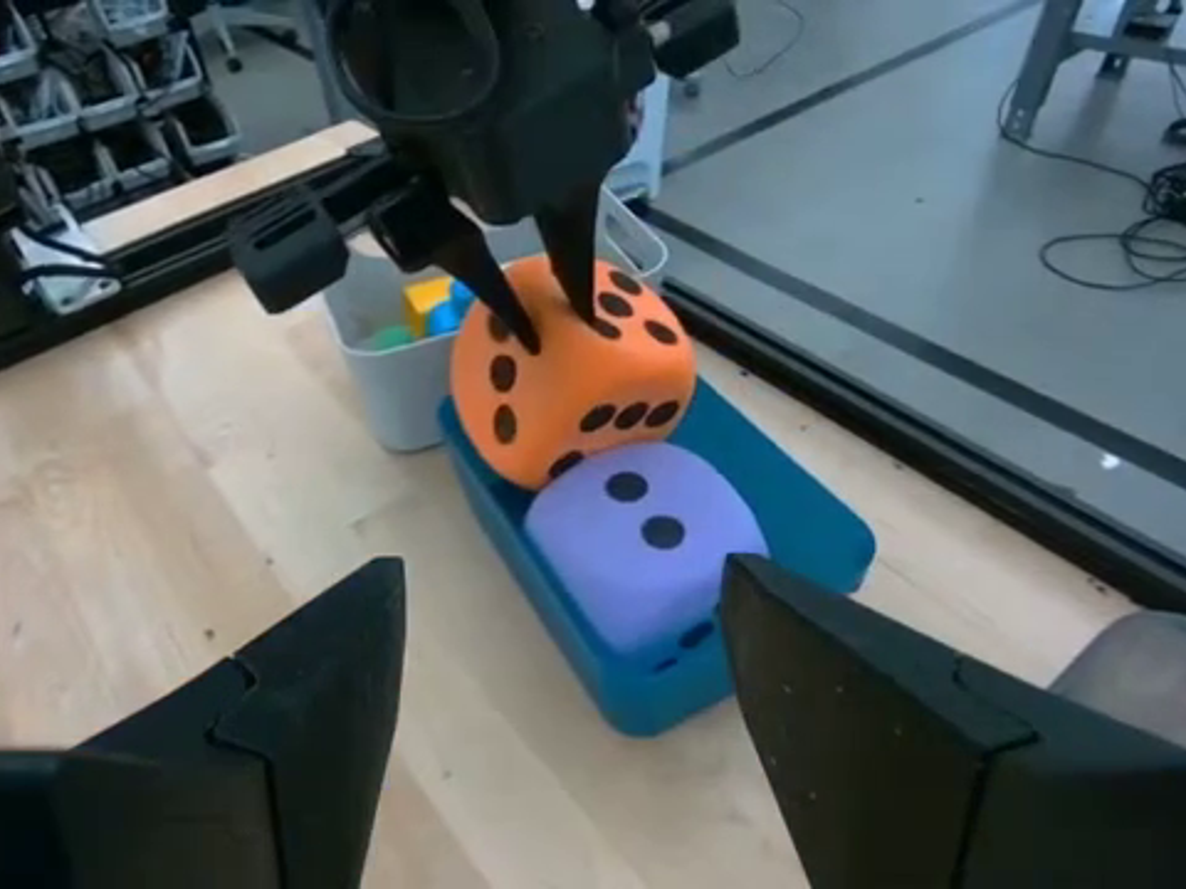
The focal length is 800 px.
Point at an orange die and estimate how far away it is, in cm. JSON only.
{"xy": [571, 371], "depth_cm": 30.7}
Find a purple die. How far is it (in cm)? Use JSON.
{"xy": [641, 534], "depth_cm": 30.8}
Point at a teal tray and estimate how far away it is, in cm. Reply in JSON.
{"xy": [791, 505], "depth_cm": 33.5}
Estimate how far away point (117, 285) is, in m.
0.62
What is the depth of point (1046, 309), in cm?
179.3
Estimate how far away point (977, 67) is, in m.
2.73
